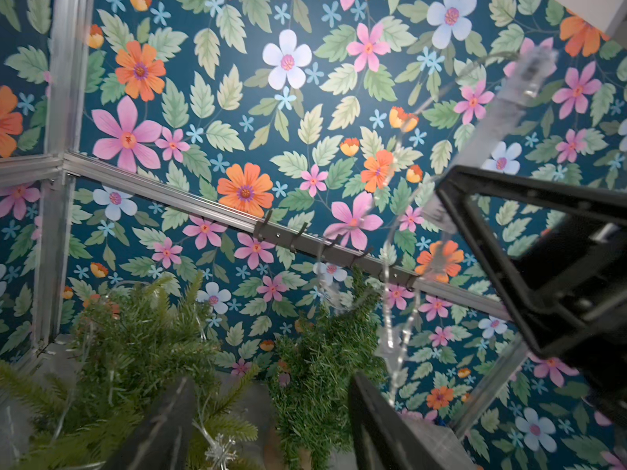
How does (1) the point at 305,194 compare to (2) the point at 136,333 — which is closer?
(2) the point at 136,333

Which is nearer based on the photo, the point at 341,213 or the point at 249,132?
the point at 249,132

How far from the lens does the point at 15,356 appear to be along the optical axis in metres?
0.468

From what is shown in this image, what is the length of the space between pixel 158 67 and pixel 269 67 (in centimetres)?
20.0

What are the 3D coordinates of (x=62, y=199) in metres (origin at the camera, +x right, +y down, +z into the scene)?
(-0.492, -0.066, 0.451)

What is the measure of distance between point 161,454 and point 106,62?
594 millimetres

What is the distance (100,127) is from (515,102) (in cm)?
60.1

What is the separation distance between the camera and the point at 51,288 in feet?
1.624

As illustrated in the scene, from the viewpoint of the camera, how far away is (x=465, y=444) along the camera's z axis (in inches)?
34.69

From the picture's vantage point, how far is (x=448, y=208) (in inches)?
5.42

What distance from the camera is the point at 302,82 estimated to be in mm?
503

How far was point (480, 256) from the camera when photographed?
0.136 metres

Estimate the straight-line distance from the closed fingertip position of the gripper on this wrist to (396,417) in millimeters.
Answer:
41

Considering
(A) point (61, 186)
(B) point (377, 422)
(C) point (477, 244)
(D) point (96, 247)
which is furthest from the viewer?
(D) point (96, 247)

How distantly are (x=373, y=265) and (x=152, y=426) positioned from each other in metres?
0.597

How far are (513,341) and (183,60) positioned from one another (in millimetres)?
1050

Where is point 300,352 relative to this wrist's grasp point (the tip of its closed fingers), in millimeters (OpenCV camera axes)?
(-14, 159, 408)

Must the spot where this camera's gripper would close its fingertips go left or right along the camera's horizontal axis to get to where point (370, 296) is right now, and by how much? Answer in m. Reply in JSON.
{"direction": "right", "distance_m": 0.102}

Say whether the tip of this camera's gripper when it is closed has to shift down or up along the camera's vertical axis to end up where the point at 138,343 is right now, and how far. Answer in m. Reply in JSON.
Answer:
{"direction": "down", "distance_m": 0.049}

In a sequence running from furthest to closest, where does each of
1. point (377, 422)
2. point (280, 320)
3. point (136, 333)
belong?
1. point (280, 320)
2. point (136, 333)
3. point (377, 422)

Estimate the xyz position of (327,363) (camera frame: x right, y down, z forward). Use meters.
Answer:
(0.020, 0.196, 0.434)

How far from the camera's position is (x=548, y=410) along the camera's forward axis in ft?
2.433

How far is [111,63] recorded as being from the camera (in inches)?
16.59

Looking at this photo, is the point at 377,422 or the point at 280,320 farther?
the point at 280,320

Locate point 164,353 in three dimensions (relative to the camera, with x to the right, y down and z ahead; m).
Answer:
(-0.137, 0.102, 0.225)

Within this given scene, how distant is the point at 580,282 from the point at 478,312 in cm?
77.6

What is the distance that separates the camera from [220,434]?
22.6cm
